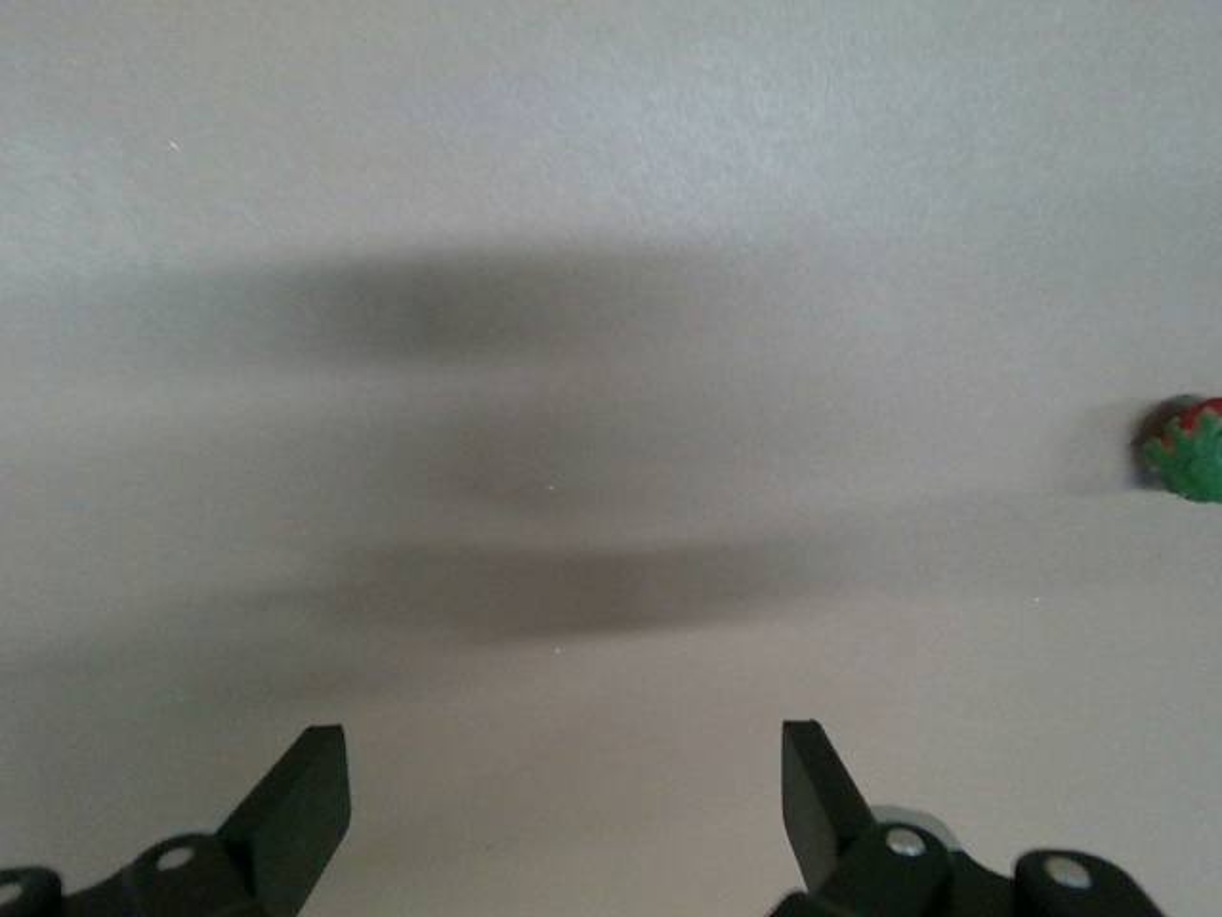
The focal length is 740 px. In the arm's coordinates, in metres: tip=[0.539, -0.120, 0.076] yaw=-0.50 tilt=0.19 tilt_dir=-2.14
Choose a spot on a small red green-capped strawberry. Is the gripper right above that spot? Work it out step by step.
Small red green-capped strawberry: pixel (1186, 457)
Going straight down, the gripper lands at: (583, 565)
Gap right in the picture ≈ 0.181 m
Gap up in the picture ≈ 0.041 m
Picture right, in the arm's axes = (cos(yaw), sin(yaw)) = (cos(-0.50), sin(-0.50)) = (0.878, -0.479)
Picture up, in the arm's axes = (-sin(yaw), cos(yaw)) = (0.479, 0.878)
Move = gap right × picture right + gap up × picture up = 0.181 × (0.878, -0.479) + 0.041 × (0.479, 0.878) = (0.179, -0.051) m
Target = tip + move = (0.539, -0.120) + (0.179, -0.051) = (0.718, -0.171) m
Distance to move = √(0.179² + (-0.051)²) = 0.186 m
Lined up (within 0.02 m)? 0.186 ≥ 0.02, so no
